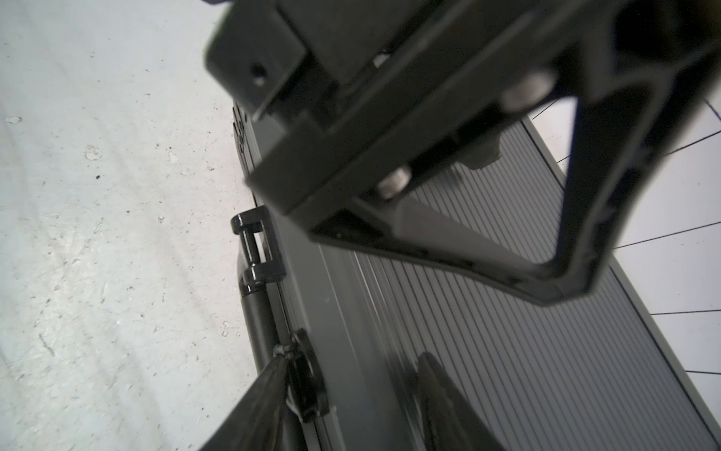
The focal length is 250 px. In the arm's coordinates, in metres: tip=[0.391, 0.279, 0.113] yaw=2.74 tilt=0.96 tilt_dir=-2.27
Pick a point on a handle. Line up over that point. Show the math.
Handle: pixel (255, 316)
Where the gripper would land: (366, 371)
Offset right in the image ≈ -0.040 m
Offset up in the image ≈ 0.022 m
Image right, in the arm's axes = (cos(yaw), sin(yaw)) = (cos(2.74), sin(2.74)) = (-0.920, 0.391)
Image up, in the arm's axes = (-sin(yaw), cos(yaw)) = (-0.391, -0.920)
Move = offset right * image right + offset up * image up = -0.040 * (-0.920, 0.391) + 0.022 * (-0.391, -0.920) = (0.028, -0.036) m
New position = tip + move = (0.391, 0.279) + (0.028, -0.036) = (0.419, 0.243) m
Distance to move = sqrt(0.028^2 + (-0.036)^2) = 0.046 m
Lined up before the move (within 0.02 m)? 0.046 >= 0.02, so no
